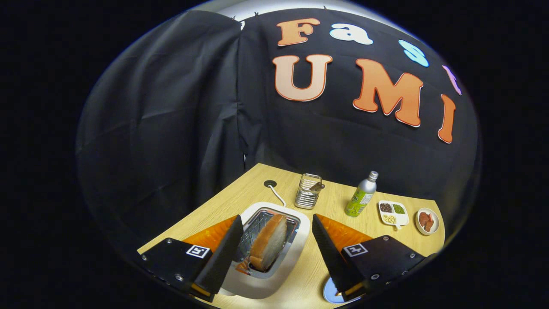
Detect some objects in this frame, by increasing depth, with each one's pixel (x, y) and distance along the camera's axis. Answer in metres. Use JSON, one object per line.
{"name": "green silver bottle", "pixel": [366, 188], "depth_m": 0.345}
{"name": "orange letter", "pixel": [285, 86], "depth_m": 0.650}

